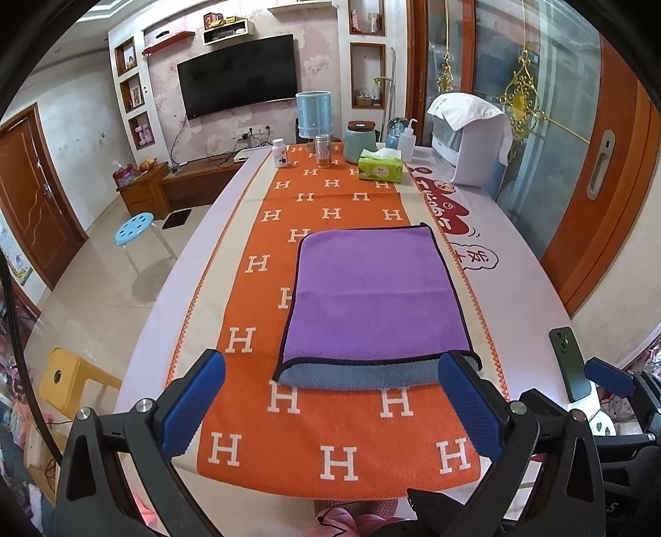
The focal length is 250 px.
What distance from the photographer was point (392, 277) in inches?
17.80

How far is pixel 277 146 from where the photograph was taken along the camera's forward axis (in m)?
0.776

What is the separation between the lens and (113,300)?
1.443m

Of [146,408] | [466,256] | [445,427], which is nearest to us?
[146,408]

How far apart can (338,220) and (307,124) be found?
1.717 feet

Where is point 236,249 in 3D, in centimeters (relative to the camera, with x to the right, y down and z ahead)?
(-20.5, -6.8, 53.5)

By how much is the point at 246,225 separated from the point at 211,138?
2168 millimetres

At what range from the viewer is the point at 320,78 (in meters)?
1.689

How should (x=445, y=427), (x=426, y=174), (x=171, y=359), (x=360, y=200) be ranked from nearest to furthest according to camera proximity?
(x=445, y=427) → (x=171, y=359) → (x=360, y=200) → (x=426, y=174)

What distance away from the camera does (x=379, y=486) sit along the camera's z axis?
22.8 centimetres

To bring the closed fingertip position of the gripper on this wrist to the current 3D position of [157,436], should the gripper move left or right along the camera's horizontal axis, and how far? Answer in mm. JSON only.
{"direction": "left", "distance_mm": 53}

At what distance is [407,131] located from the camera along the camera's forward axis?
0.774m

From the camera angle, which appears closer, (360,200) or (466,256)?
(466,256)

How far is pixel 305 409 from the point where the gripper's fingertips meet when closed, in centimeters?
22.3

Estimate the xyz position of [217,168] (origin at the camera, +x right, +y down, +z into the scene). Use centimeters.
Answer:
(-98.3, -98.5, 194.5)

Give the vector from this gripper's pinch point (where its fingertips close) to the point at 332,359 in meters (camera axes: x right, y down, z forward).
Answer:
(0.005, 0.073, 0.200)

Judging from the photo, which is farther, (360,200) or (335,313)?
(360,200)

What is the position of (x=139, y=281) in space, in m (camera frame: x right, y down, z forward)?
(-1.457, 0.015, 1.559)

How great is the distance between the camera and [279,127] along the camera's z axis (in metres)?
2.040

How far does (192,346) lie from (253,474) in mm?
229

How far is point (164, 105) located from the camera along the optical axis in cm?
168.8

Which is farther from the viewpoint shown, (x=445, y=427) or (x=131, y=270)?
(x=131, y=270)

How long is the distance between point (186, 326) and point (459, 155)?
829mm

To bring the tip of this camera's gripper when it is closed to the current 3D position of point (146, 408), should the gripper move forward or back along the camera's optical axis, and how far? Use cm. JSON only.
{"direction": "back", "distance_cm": 7.0}

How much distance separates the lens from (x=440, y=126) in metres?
0.708

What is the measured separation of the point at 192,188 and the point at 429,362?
2.479m

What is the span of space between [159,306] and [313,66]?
2.228m
